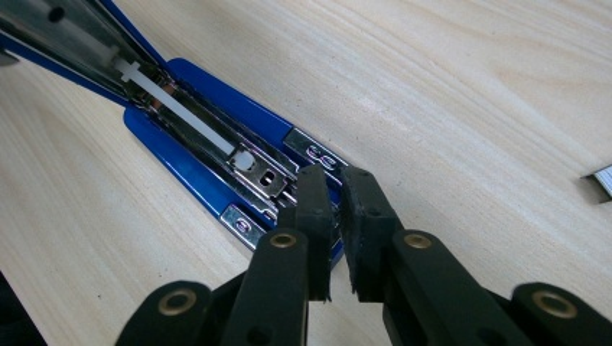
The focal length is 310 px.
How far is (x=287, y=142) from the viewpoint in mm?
144

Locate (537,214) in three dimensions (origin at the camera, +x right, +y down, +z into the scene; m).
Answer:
(0.098, 0.018, 0.132)

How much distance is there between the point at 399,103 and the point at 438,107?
0.060 feet

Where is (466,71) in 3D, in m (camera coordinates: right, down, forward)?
(0.080, -0.050, 0.154)

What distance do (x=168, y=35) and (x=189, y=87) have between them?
0.178ft

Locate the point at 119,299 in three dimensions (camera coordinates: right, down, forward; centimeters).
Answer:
(-9.0, 6.1, 15.0)

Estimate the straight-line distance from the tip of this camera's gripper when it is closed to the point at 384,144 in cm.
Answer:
5.2

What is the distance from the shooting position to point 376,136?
152 mm

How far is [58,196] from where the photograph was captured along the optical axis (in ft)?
0.558

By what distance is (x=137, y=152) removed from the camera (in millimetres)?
170

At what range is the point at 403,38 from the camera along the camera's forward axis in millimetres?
164

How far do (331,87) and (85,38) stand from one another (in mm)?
109

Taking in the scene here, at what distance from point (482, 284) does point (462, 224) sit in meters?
0.025

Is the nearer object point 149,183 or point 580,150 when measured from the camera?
point 580,150

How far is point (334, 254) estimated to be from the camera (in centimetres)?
12.6

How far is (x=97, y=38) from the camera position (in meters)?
0.130

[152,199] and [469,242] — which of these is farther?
[152,199]

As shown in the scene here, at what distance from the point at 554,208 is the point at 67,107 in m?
0.259

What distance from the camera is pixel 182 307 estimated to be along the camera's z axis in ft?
0.170

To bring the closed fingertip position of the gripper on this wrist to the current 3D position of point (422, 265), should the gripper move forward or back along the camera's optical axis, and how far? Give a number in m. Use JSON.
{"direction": "back", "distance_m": 0.054}

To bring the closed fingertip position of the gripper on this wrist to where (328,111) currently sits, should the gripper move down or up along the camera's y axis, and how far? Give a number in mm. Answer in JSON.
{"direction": "up", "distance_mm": 38}

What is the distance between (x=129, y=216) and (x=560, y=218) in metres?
0.200

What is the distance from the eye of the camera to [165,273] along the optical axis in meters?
0.150

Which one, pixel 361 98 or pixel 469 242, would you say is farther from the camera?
pixel 361 98

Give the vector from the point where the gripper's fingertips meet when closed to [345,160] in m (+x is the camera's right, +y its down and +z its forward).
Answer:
(0.010, -0.012, 0.033)
